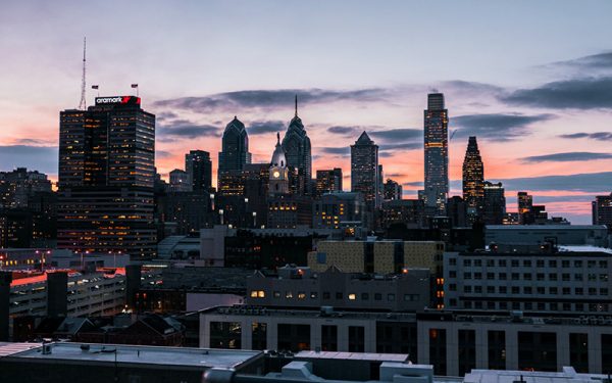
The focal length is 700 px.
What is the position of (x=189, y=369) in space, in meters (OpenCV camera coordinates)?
(-7.63, 11.60, 45.62)

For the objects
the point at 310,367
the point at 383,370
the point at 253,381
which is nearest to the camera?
the point at 253,381

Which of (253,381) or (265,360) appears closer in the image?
(253,381)

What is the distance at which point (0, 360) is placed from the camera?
48.3 m

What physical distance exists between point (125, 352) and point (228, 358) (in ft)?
27.5

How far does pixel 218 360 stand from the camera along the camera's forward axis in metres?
48.0

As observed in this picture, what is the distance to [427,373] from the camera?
130ft

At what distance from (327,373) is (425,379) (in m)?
13.3

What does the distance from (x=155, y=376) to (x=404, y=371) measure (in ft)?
55.5

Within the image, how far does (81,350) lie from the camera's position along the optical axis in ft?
173

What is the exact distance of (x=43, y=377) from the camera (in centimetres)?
4803

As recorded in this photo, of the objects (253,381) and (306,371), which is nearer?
(253,381)

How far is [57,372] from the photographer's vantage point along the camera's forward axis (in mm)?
47875

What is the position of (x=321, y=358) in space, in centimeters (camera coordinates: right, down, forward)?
(113, 1192, 4975)

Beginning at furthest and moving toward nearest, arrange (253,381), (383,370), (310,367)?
(310,367), (383,370), (253,381)

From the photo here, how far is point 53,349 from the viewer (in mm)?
53000

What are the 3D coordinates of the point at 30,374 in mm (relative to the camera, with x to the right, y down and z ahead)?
(-18981, 12560, 48031)

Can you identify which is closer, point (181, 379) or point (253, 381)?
point (253, 381)

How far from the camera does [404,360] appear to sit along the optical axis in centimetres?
5812

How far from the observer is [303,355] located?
50969mm

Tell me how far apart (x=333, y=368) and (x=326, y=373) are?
25.0 inches

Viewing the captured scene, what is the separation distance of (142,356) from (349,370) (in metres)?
14.8

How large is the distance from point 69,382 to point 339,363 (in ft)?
60.9
